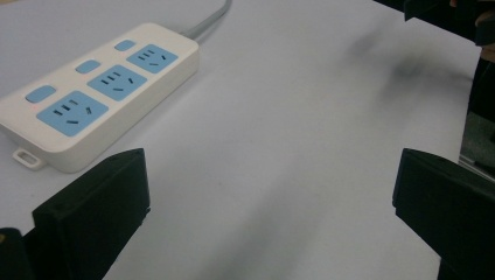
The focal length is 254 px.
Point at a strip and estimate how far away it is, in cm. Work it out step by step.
Location: (99, 92)
Edge pixels: (19, 145), (197, 51)
Size in pixels = √((197 - 19)² + (145 - 51)²) = 201 px
True size ≈ 16.3 cm
Distance from the camera = focal length × true size / size in pixels = 254 × 16.3 / 201 = 20.6 cm
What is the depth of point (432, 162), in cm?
7.5
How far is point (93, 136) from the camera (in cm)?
18.1
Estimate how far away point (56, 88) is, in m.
0.19
